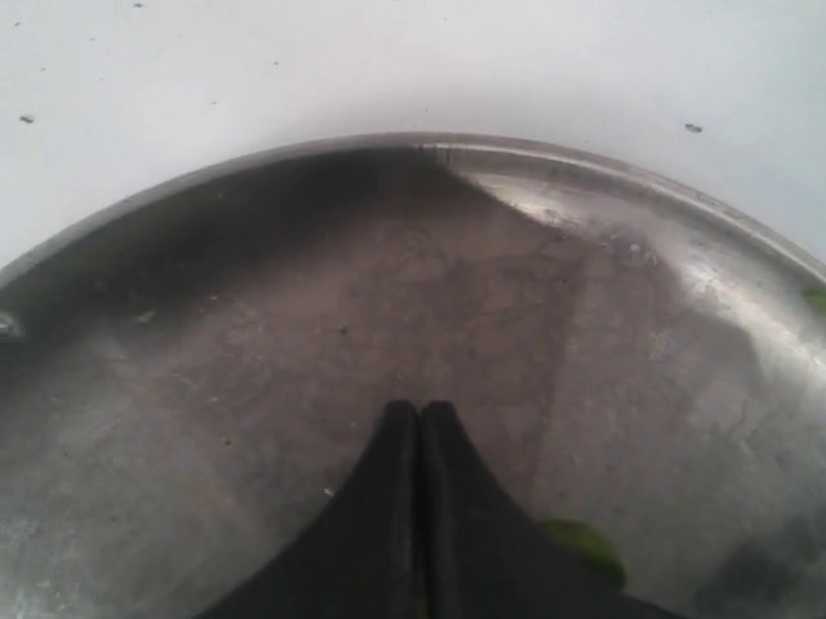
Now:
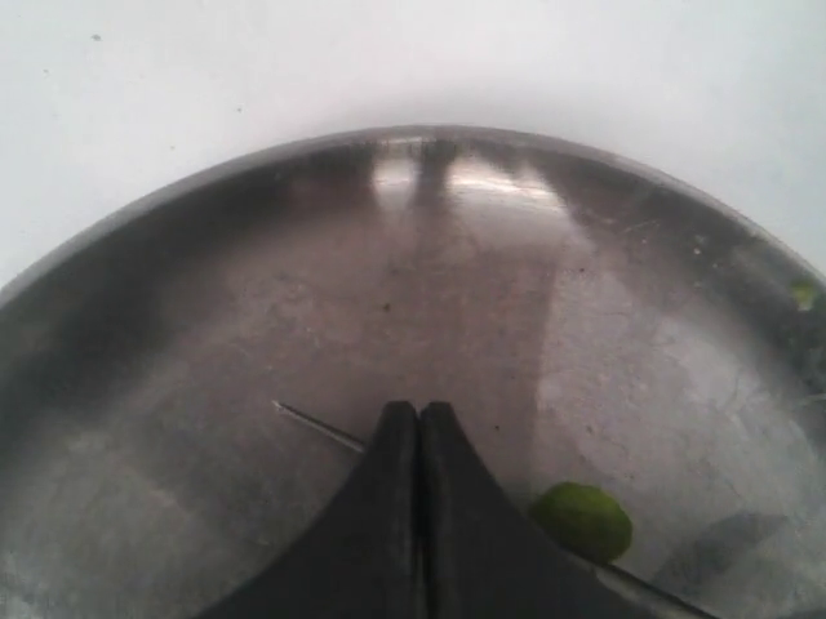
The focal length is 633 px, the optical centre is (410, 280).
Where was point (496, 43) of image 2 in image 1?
out of view
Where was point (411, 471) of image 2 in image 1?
on the gripper
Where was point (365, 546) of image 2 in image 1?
on the gripper
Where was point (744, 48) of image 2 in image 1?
out of view
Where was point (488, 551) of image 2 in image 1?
on the gripper
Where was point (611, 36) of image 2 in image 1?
out of view
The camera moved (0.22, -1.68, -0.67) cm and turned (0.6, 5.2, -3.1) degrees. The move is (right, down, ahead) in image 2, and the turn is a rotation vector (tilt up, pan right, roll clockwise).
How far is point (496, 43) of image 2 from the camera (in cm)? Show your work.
Same point in image 1: out of view, so can't triangulate
Depth ~ 20.0 cm
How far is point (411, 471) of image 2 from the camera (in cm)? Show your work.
Same point in image 1: it moves with the camera, so can't triangulate
Depth ~ 9.1 cm
